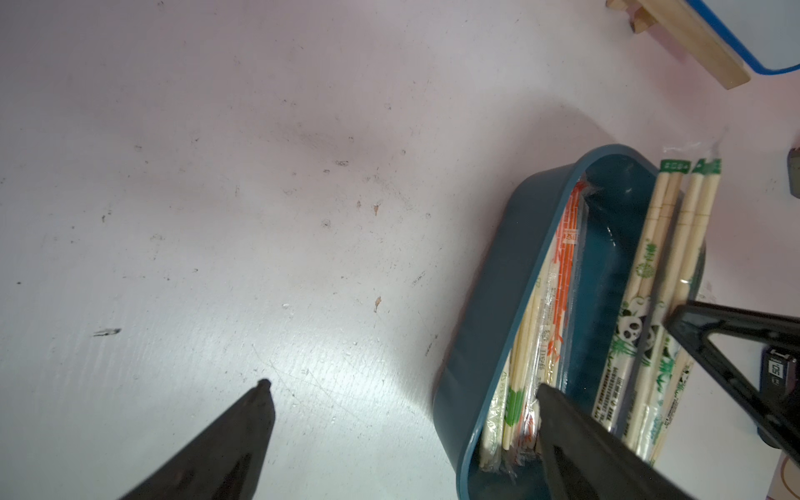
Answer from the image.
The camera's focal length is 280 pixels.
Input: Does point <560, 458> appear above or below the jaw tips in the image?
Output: below
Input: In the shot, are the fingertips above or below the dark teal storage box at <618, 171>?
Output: below
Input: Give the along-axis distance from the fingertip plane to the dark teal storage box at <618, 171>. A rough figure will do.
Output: 5 in
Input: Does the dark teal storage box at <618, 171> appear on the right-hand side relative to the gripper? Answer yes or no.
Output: yes
